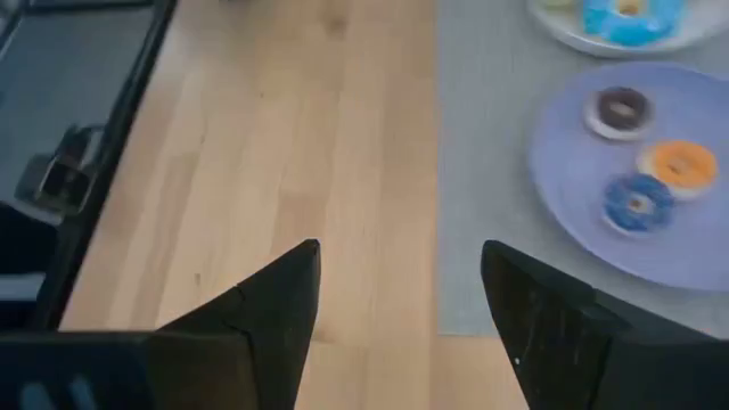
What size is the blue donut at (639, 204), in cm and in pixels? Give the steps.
Actual span ≈ 4.5 cm
Edges: (639, 174), (639, 232)
Span in pixels = 232 - 174 = 58 px
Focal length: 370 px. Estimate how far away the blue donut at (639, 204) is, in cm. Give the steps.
Depth = focal length × actual span / span in pixels = 370 × 4.5 / 58 = 28.7 cm
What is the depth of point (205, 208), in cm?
35.7
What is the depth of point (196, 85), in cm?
42.2
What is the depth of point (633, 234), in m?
0.28
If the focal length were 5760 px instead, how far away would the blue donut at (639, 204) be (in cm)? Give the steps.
Depth = focal length × actual span / span in pixels = 5760 × 4.5 / 58 = 446.9 cm
